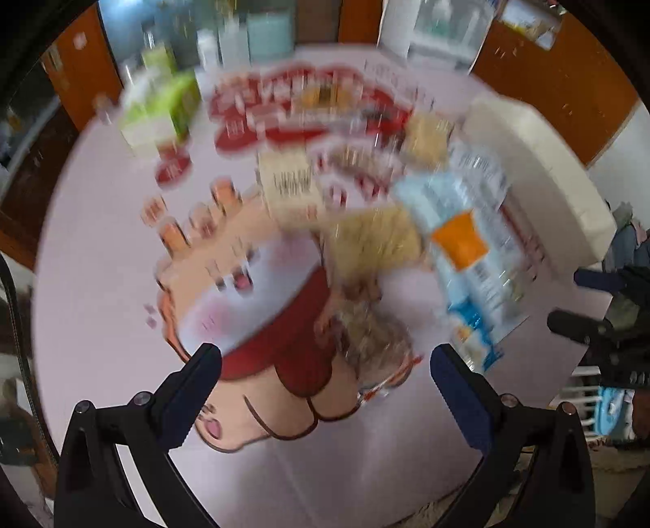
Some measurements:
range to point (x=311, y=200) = 0.26 metres
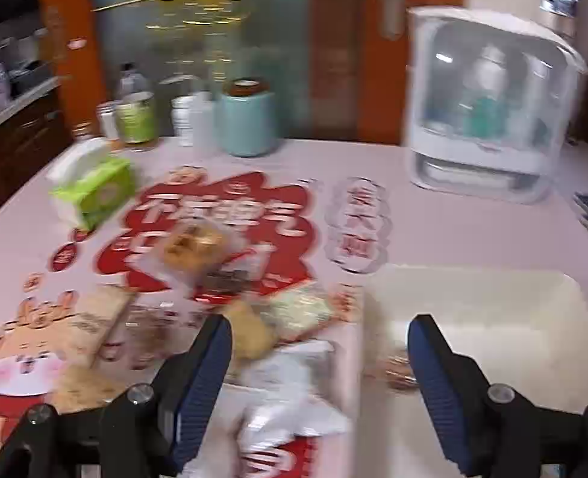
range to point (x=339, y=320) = 0.41 metres
